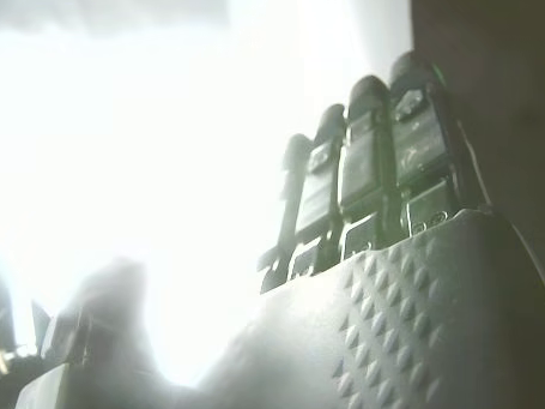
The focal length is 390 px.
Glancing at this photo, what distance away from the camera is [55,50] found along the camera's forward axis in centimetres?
40.8

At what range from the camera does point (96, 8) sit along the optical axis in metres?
0.373

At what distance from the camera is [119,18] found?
368 mm

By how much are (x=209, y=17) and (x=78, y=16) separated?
0.142m

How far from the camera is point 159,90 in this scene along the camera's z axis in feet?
1.268

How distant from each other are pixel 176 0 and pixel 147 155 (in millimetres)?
160

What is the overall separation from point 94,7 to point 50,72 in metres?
0.094

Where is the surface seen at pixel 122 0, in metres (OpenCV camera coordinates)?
(-0.133, -0.181, 0.360)

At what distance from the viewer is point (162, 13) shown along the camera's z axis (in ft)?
1.146

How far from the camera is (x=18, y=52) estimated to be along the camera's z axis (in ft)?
1.387

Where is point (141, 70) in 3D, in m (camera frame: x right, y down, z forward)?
(-0.123, -0.127, 0.383)

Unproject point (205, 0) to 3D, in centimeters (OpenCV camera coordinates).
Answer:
(-5.4, -16.6, 32.8)

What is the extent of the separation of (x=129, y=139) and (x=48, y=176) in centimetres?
14.7

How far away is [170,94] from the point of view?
383 mm

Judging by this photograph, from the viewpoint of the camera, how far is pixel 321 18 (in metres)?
0.281

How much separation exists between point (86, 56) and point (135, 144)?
9.4 cm

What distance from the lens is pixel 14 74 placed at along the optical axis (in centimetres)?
44.0
